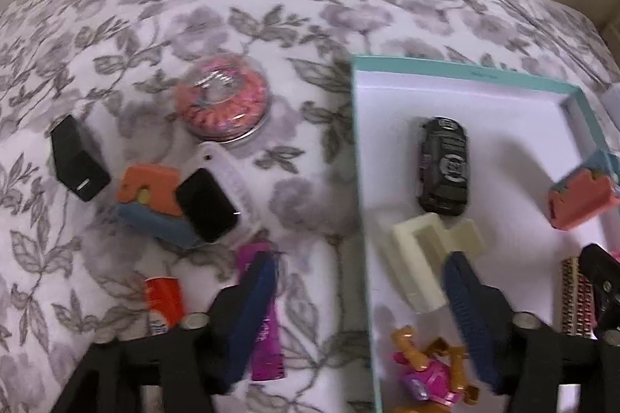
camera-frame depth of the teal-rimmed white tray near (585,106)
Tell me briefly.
It's about 0.259 m away.
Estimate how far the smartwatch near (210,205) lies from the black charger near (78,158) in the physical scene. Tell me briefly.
Approximately 0.109 m.
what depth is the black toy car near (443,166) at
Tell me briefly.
Somewhere near 0.198 m.
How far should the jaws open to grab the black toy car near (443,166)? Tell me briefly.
I'd estimate 0.034 m.
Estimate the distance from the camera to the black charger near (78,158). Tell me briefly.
Close to 0.157 m.
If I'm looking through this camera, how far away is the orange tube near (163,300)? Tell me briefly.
0.148 m, roughly.
